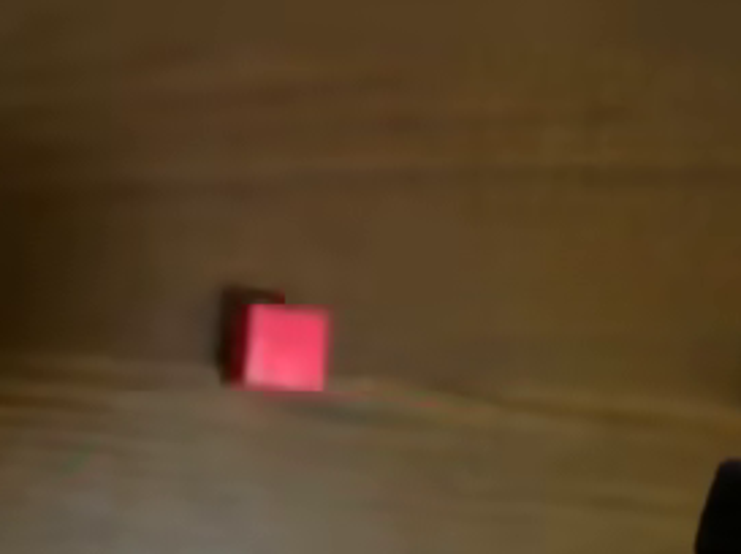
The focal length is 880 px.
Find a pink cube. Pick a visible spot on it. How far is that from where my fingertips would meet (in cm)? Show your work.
Where the fingertips would meet: at (268, 512), depth ≈ 9.6 cm
Pink cube: at (280, 351), depth ≈ 29.0 cm
Forward = object depth − fingertip depth = 29.0 − 9.6 = 19.4 cm
Right of the fingertips ≈ 0.5 cm
Down from the fingertips ≈ 1.8 cm
Straight-line distance = √(forward² + right² + down²) = √(19.4² + 0.5² + 1.8²) = 19.5 cm
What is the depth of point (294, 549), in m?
0.291
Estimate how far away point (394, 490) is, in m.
0.308
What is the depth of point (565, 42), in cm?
40.2
